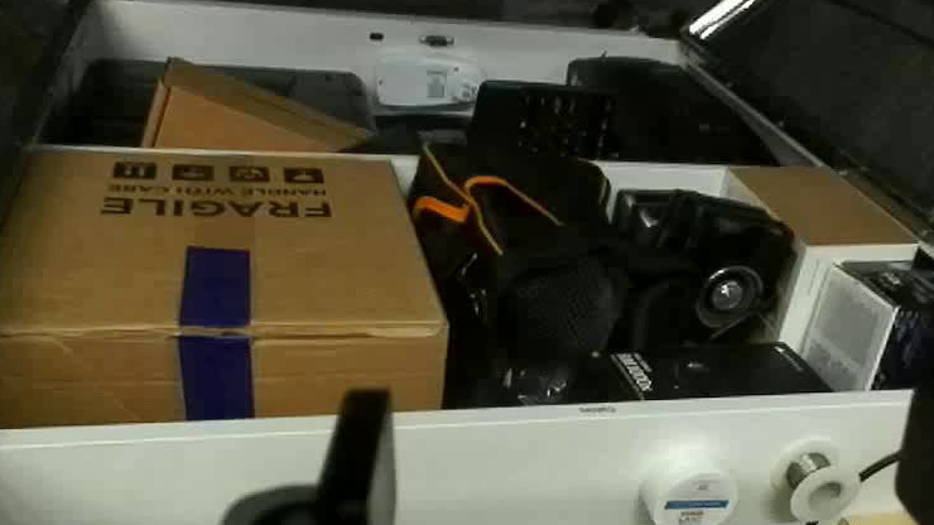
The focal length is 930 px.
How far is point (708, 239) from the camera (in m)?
0.873
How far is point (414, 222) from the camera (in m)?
0.856
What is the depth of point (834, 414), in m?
0.680
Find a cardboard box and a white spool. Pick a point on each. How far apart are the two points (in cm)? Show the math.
Cardboard box: pixel (212, 295), depth ~ 67.2 cm
White spool: pixel (813, 481), depth ~ 69.0 cm
Difference across the image ~ 46.3 cm
Depth difference = 69.0 - 67.2 = 1.8 cm
Straight-line distance = sqrt(difference across the image**2 + depth difference**2) = sqrt(46.3**2 + 1.8**2) = 46.3 cm
